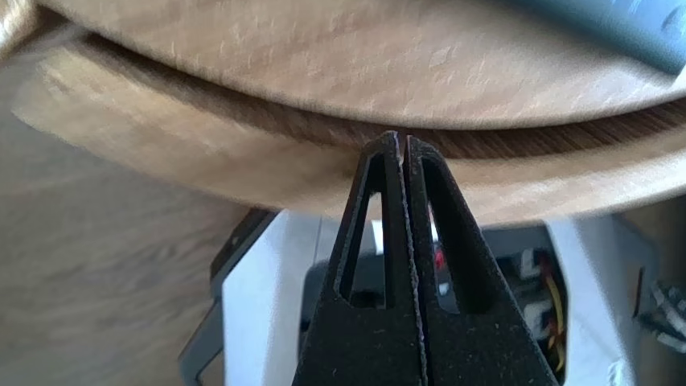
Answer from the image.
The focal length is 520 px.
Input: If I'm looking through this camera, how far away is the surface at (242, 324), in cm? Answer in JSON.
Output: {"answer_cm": 57.1}
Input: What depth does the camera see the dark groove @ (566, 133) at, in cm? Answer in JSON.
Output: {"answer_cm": 13.4}
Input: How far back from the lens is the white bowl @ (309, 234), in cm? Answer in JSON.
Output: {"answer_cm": null}
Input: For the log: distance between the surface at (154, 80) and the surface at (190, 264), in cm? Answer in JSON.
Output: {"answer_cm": 73.1}
